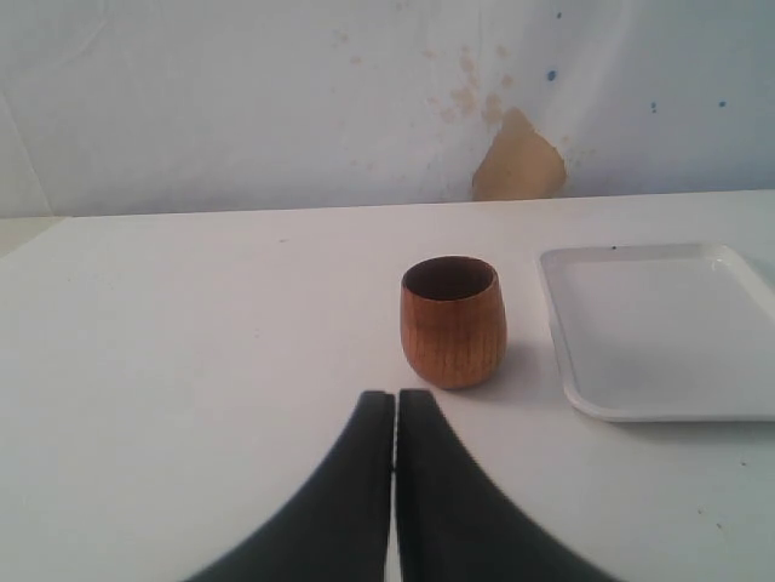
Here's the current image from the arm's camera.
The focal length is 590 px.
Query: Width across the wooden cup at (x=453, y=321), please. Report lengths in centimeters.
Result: roughly 7.2 centimeters
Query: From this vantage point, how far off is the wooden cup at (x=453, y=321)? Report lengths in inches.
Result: Around 15.3 inches.
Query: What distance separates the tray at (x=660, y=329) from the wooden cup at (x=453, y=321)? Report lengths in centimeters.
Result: I get 17.8 centimeters.
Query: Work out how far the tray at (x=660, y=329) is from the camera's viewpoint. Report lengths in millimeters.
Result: Maybe 456 millimeters.
